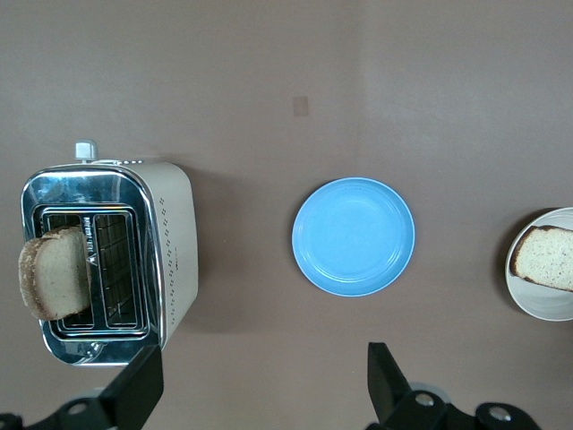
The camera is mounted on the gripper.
With the gripper at the image centre, which of its sides is more likely to bump the toaster, right or left? Left
In an image editor, if I drag the toaster horizontally until it overlaps the gripper, which direction, right or left, do I drag? Right
